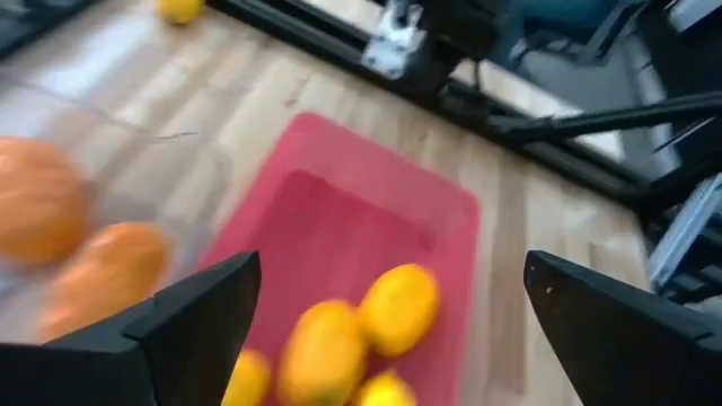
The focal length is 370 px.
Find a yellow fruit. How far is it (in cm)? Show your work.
Pixel: (399, 303)
Opposite edges: (375, 282), (426, 333)
Size in pixels = sqrt((426 - 375)**2 + (333 - 282)**2) = 72 px
Physical size ~ 5.5 cm
Depth = focal length * physical size / size in pixels = 370 * 5.5 / 72 = 28.3 cm
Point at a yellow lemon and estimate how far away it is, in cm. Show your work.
Pixel: (385, 388)
Opposite edges: (361, 388), (410, 388)
Size in pixels = 410 - 361 = 49 px
Physical size ~ 3.6 cm
Depth = focal length * physical size / size in pixels = 370 * 3.6 / 49 = 27.2 cm
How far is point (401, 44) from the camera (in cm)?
49.6
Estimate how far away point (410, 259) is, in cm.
35.4
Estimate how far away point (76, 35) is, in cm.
35.6
